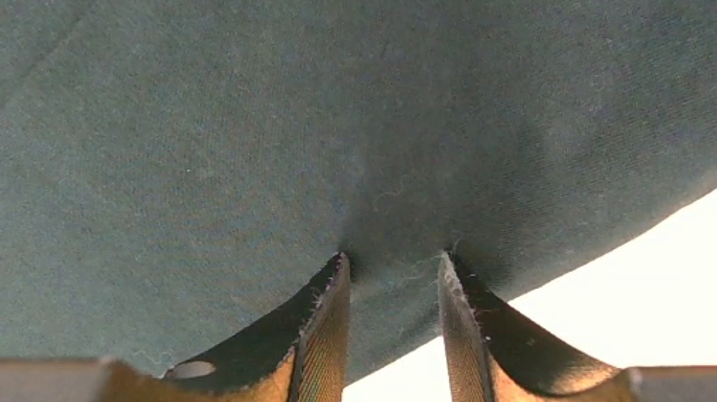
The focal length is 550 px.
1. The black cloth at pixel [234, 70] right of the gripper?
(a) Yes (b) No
(b)
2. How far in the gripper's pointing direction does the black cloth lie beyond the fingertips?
21 millimetres
